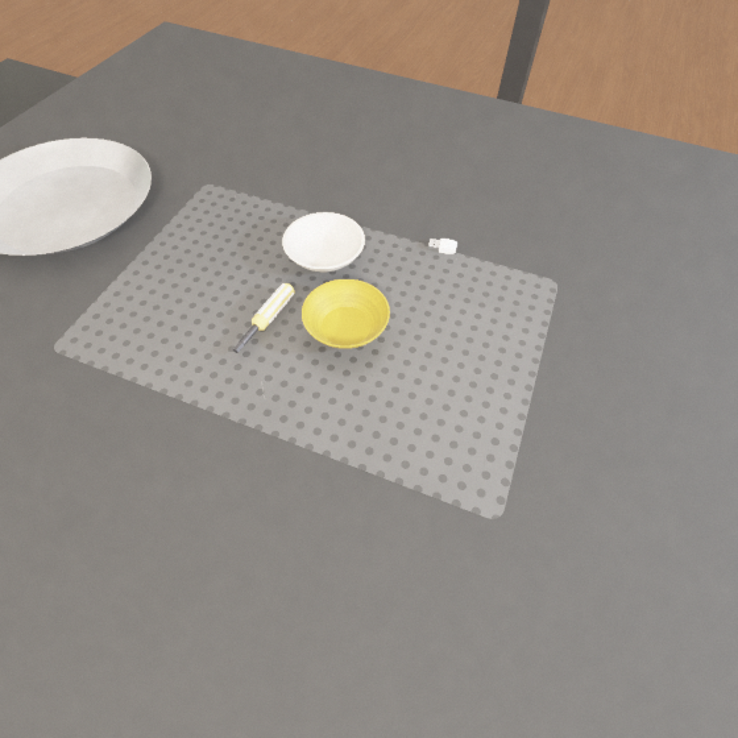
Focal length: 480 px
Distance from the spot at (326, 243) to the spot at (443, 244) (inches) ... 5.1
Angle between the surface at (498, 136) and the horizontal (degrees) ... 0
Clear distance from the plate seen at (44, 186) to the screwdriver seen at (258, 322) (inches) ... 7.5
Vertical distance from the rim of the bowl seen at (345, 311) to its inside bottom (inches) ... 0.8
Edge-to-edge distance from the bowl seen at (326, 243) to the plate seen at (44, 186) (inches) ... 6.6
